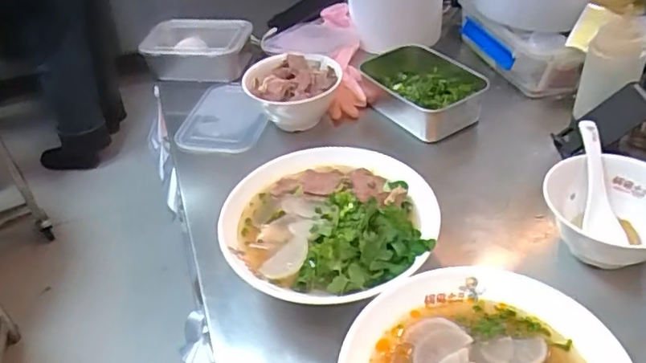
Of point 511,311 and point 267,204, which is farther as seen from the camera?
point 267,204

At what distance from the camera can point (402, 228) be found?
58.3 centimetres

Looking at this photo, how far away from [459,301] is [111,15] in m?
2.446

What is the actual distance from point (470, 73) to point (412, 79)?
8.8 cm

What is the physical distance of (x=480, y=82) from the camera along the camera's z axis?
2.788 ft

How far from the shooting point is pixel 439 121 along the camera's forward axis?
0.814m

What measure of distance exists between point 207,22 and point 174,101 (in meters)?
0.169

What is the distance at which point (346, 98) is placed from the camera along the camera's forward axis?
2.943 ft

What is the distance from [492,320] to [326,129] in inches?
18.06

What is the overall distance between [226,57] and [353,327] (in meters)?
0.615

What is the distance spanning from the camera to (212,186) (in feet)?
2.818

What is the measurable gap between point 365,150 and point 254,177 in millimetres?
139

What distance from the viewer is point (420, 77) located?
0.881 m

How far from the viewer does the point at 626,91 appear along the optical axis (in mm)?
731

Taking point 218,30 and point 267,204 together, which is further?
point 218,30

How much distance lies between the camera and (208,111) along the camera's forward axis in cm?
93.0

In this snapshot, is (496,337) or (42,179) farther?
(42,179)

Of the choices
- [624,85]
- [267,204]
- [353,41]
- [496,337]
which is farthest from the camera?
[353,41]

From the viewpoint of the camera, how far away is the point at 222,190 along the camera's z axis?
0.852 m

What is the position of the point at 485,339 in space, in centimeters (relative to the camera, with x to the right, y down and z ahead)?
(14.1, 13.7, 49.6)

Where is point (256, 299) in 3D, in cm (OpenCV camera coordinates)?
(-7.2, 12.8, 62.3)

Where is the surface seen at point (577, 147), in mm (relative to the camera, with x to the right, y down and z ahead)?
(338, -45, 759)

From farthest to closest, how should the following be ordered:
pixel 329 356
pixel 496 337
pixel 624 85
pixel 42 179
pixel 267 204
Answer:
1. pixel 42 179
2. pixel 624 85
3. pixel 267 204
4. pixel 329 356
5. pixel 496 337
